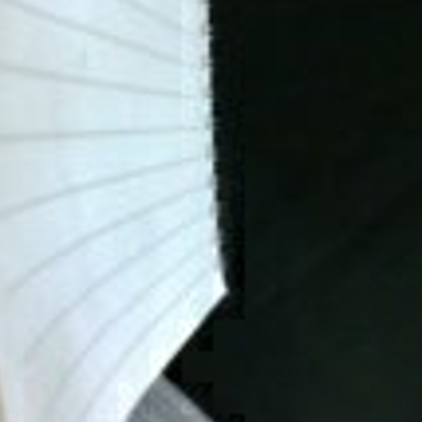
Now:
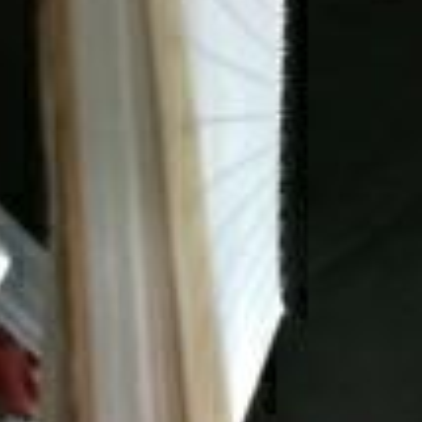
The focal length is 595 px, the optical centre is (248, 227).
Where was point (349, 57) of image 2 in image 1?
[326, 54]
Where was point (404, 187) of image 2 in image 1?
[389, 181]
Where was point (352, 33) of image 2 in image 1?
[328, 31]
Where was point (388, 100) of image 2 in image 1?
[367, 95]
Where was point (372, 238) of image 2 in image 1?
[361, 234]
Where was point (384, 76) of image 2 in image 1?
[362, 72]
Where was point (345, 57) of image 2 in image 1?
[322, 55]
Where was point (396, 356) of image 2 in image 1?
[393, 352]
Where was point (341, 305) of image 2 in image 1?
[335, 302]
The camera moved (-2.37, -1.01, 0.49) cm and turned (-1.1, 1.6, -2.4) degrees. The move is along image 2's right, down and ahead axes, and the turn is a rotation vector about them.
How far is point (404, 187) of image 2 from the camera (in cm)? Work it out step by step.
In image 1: (389, 181)
Lens distortion: small
Without the rotation = (389, 181) rotated by (1.1, -1.6, 2.4) degrees = (374, 175)
Shift in x = 374 - 404 = -30 px
Pixels from centre = 374 - 248 = 126 px
Depth = (focal length * move right - pixels from centre * move ahead) / shift = (595 * (-2.37) - 126 * 0.49) / (-30) = (-1410.15 - 61.74) / (-30) = -1471.89 / (-30) = 49.1 cm
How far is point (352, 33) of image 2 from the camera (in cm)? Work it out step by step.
In image 1: (328, 31)
Lens distortion: small
Without the rotation = (328, 31) rotated by (1.1, -1.6, 2.4) degrees = (320, 22)
Shift in x = 320 - 352 = -32 px
Pixels from centre = 320 - 248 = 72 px
Depth = (focal length * move right - pixels from centre * move ahead) / shift = (595 * (-2.37) - 72 * 0.49) / (-32) = (-1410.15 - 35.28) / (-32) = -1445.43 / (-32) = 45.2 cm
